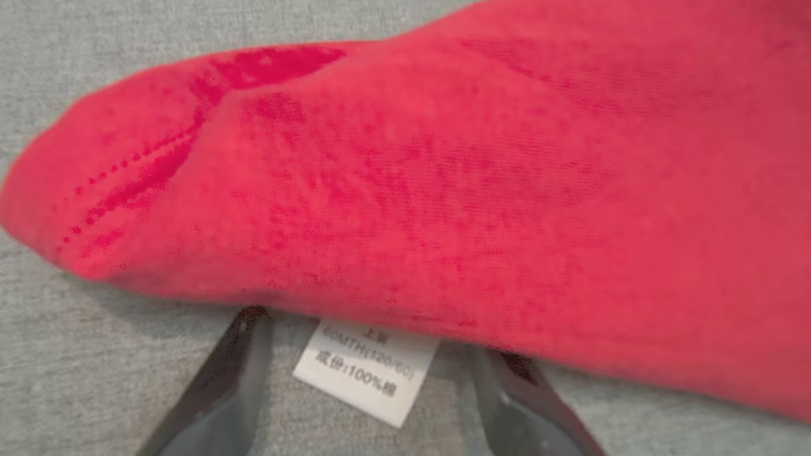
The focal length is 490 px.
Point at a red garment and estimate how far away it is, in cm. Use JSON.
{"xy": [491, 195], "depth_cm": 8.4}
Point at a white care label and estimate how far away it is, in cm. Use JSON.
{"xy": [364, 363], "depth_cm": 10.0}
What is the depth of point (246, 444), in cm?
8.2
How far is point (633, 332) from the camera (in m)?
0.09
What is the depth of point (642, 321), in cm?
9.1
